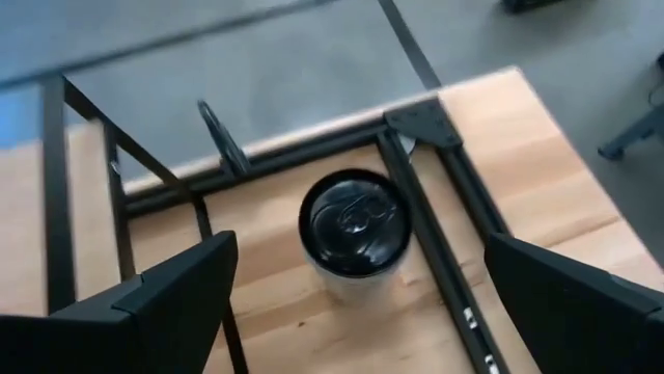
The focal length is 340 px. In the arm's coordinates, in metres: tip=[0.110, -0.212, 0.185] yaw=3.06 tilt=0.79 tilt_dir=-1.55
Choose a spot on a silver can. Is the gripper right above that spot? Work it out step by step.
Silver can: pixel (355, 223)
Where the gripper would land: (370, 271)
Offset right in the image ≈ -0.007 m
Offset up in the image ≈ 0.023 m
Image right, in the arm's axes = (cos(yaw), sin(yaw)) = (cos(3.06), sin(3.06)) = (-0.997, 0.082)
Image up, in the arm's axes = (-sin(yaw), cos(yaw)) = (-0.082, -0.997)
Move = offset right × image right + offset up × image up = -0.007 × (-0.997, 0.082) + 0.023 × (-0.082, -0.997) = (0.005, -0.024) m
Target = tip + move = (0.110, -0.212) + (0.005, -0.024) = (0.115, -0.236) m
Distance to move = √(0.005² + (-0.024)²) = 0.025 m
Lined up (within 0.02 m)? 0.025 ≥ 0.02, so no
